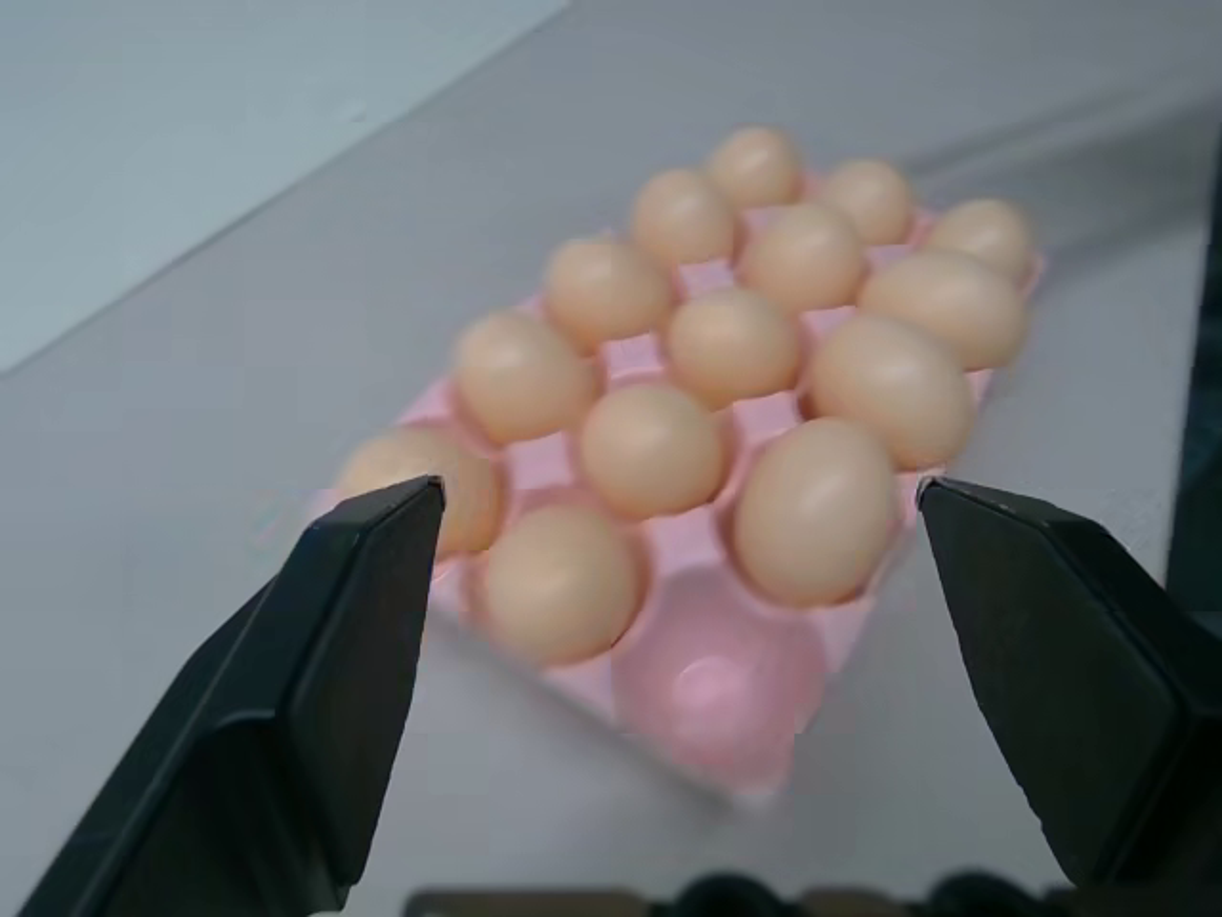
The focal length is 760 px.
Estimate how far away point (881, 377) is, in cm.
19.2
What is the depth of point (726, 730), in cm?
18.1
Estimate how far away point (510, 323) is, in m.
0.21
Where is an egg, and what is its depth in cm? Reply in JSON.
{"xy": [816, 514], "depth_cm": 17.2}
